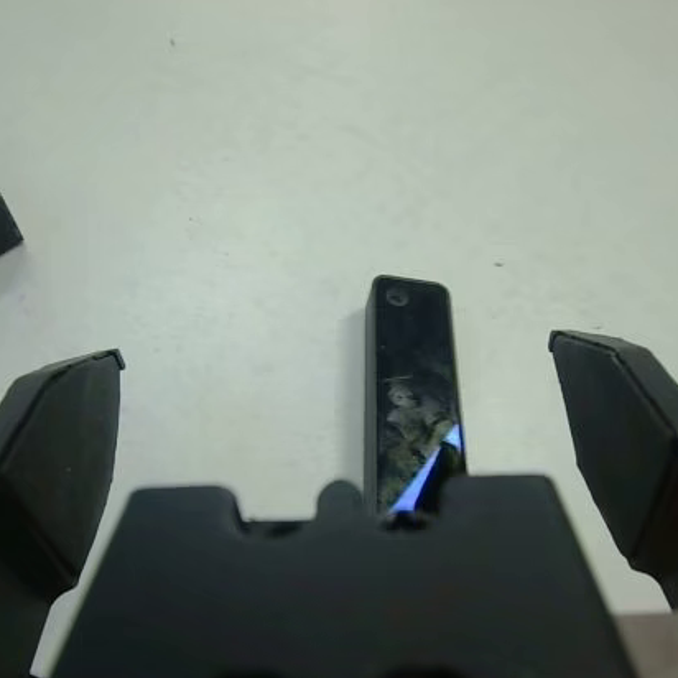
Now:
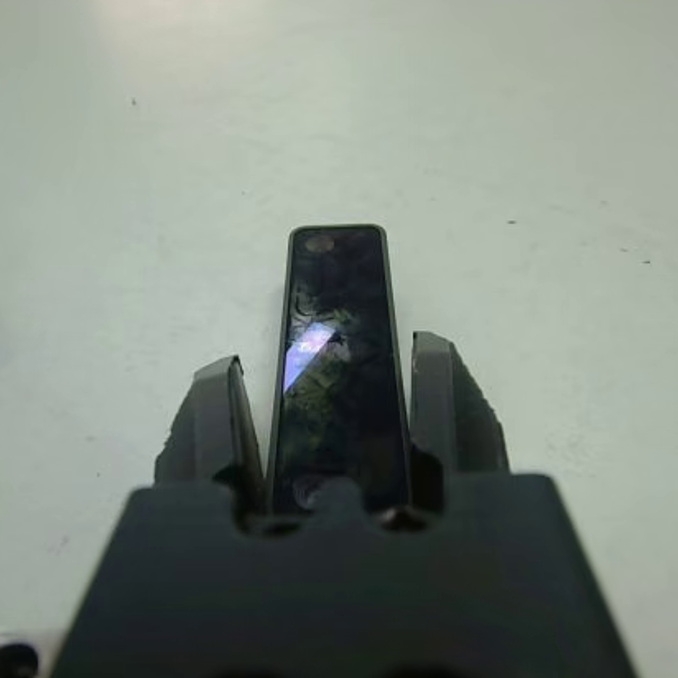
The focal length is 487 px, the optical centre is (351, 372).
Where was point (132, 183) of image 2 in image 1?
[166, 155]
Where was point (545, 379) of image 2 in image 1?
hidden
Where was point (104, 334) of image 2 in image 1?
[136, 314]
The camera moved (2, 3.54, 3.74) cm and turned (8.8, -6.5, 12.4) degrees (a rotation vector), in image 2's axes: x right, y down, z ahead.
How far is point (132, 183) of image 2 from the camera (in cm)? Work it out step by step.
Match in image 1: (166, 155)
Lens distortion: small
Corrected for the turn = (166, 155) rotated by (-8.8, 6.5, -12.4) degrees = (203, 280)
Shift in y = 280 - 183 = 97 px
Pixels from centre = 280 - 372 = -92 px
Depth = (focal length × move down - pixels from centre × move ahead) / shift = (487 × 3.54 - (-92) × 3.74) / 97 = (1723.98 - (-344.08)) / 97 = 2068.06 / 97 = 21.3 cm
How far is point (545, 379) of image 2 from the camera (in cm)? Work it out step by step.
Match in image 1: hidden, so can't triangulate
Estimated depth ≈ 15.5 cm
